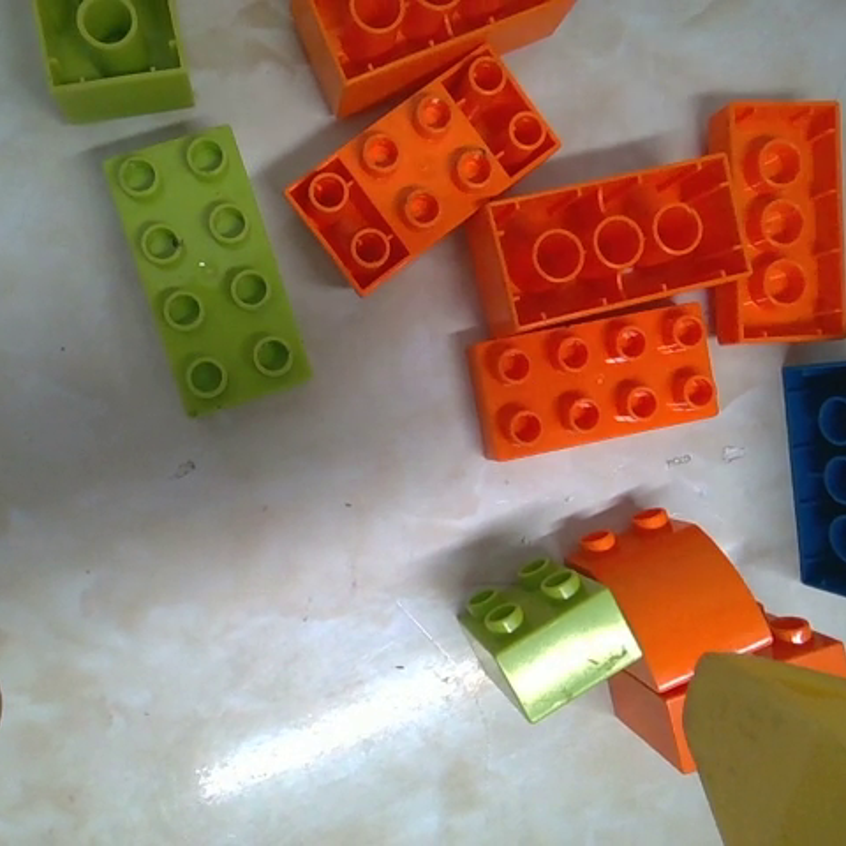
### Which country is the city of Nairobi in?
Kenya

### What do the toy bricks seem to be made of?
Hard, shiny plastic

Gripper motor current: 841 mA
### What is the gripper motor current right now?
The gripper motor current is 841 mA.

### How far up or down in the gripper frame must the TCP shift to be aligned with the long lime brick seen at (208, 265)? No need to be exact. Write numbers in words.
Up: four centimetres.

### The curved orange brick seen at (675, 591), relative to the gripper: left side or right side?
Right.

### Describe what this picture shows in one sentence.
Orange, lime green and blue toy building bricks are scattered on a pale, shiny surface, with a yellow object in the bottom right corner.

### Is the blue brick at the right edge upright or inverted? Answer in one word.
Inverted

